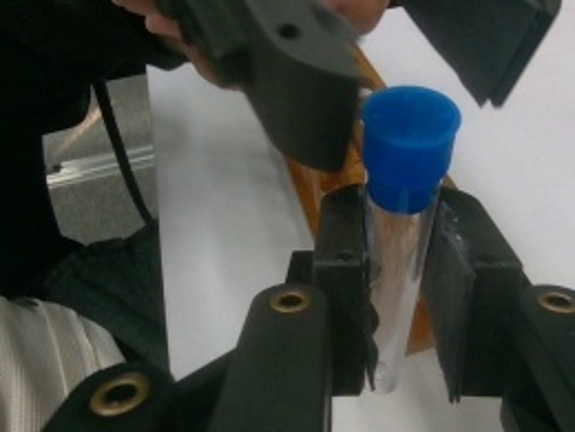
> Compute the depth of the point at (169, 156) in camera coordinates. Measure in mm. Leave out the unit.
410
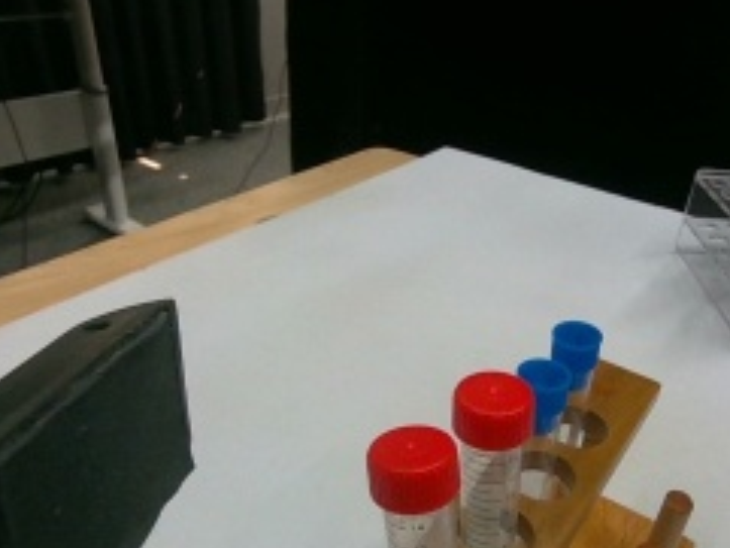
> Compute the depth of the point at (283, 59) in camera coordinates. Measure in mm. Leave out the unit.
2910
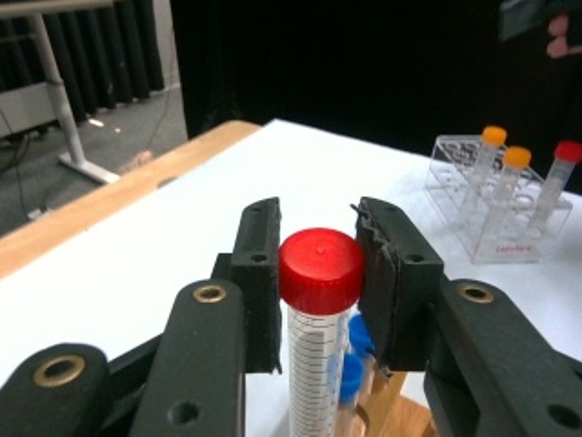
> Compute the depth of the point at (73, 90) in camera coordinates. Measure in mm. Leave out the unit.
2120
